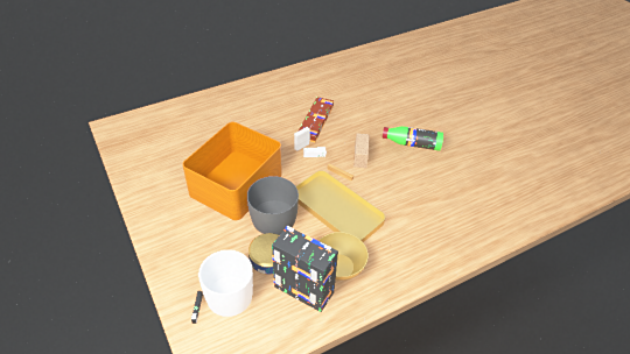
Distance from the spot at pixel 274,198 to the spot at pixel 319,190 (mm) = 109
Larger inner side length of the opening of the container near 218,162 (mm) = 180
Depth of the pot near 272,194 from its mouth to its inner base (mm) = 74
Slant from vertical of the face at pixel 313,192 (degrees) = 90
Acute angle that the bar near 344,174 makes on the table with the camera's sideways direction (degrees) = 34
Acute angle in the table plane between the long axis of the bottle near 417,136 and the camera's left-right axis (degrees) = 12
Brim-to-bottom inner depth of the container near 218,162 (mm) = 96
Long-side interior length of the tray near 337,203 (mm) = 206
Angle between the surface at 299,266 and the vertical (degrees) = 1
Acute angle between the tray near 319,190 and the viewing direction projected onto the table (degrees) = 47
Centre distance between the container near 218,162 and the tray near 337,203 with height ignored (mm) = 250
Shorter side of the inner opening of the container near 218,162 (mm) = 148
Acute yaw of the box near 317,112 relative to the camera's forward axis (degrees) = 17
